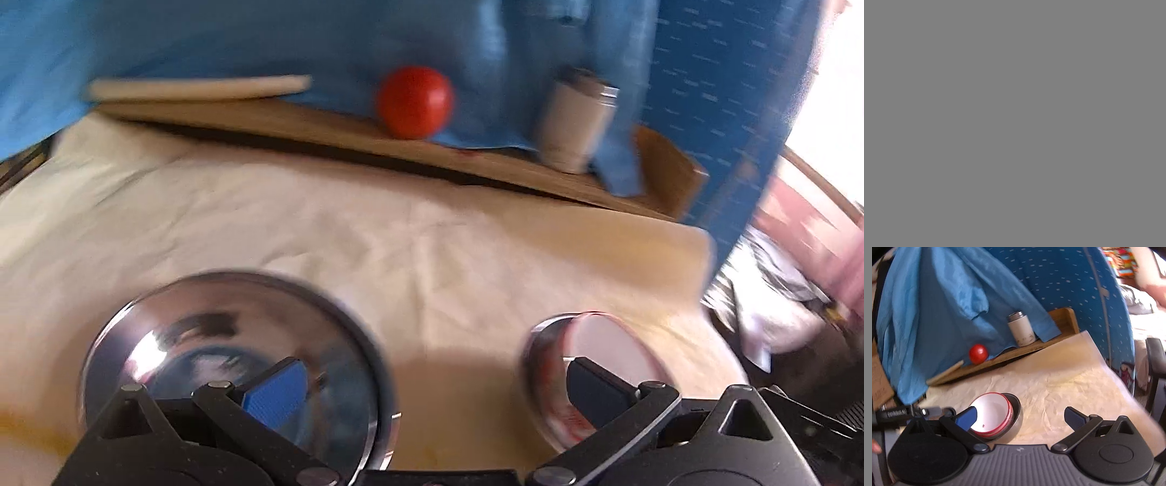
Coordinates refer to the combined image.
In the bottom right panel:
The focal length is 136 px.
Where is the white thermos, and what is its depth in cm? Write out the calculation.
Pixel: (1021, 331)
Edge pixels: (1011, 333), (1030, 324)
Apparent size = sqrt((1030 - 1011)**2 + (333 - 324)**2) = 21 px
Actual size ~ 6.6 cm
Depth = focal length * actual size / apparent size = 136 * 6.6 / 21 = 42.7 cm
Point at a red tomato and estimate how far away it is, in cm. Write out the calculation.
Pixel: (978, 354)
Edge pixels: (969, 359), (986, 348)
Apparent size = sqrt((986 - 969)**2 + (359 - 348)**2) = 20 px
Actual size ~ 7.0 cm
Depth = focal length * actual size / apparent size = 136 * 7.0 / 20 = 47.6 cm
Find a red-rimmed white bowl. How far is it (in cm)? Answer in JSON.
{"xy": [991, 413], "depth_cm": 25.3}
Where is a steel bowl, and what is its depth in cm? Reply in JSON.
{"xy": [1017, 418], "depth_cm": 21.1}
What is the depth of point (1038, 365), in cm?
40.0
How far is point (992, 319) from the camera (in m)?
0.452
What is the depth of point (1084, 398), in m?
0.235
